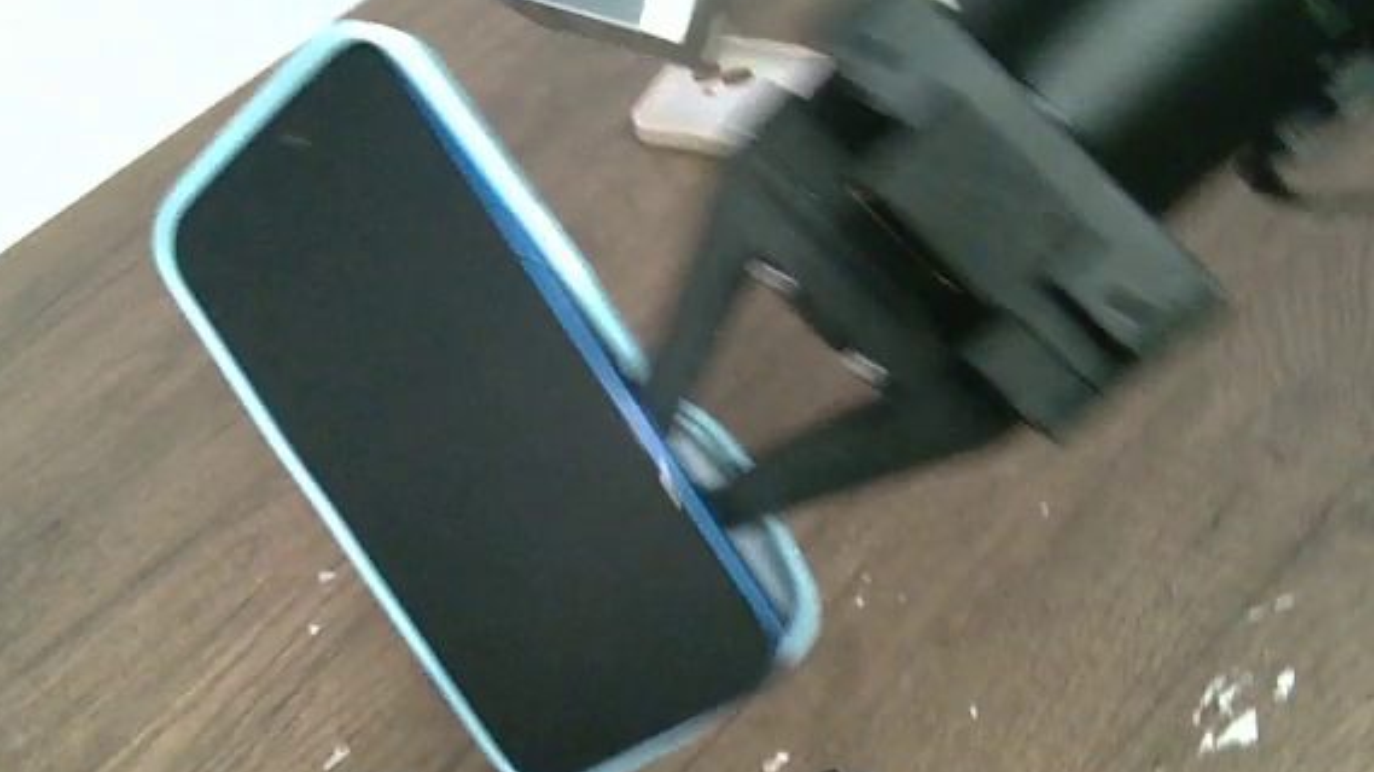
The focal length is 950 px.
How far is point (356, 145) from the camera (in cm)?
18.2
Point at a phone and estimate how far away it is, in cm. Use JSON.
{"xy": [426, 351], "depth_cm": 18.8}
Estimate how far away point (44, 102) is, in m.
0.546
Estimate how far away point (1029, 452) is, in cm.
33.0
